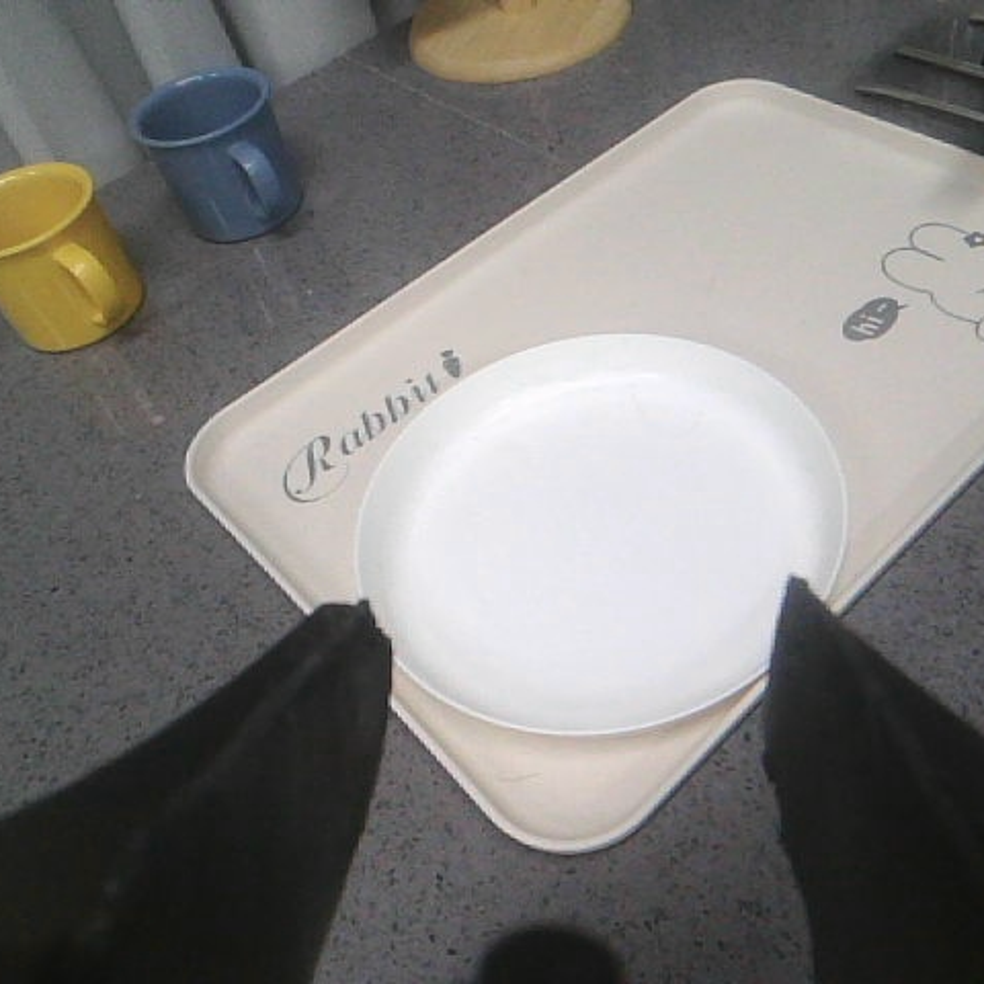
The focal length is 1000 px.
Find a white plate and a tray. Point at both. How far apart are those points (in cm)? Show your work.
White plate: at (587, 527), depth: about 39.0 cm
Tray: at (915, 281), depth: about 45.7 cm
Offset across the image: about 18.3 cm
Depth offset = 45.7 - 39.0 = 6.7 cm
Straight-line distance = sqrt(offset across the image^2 + depth offset^2) = sqrt(18.3^2 + 6.7^2) = 19.5 cm
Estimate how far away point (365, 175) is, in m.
0.590
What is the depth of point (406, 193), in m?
0.571
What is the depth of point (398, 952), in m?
0.302
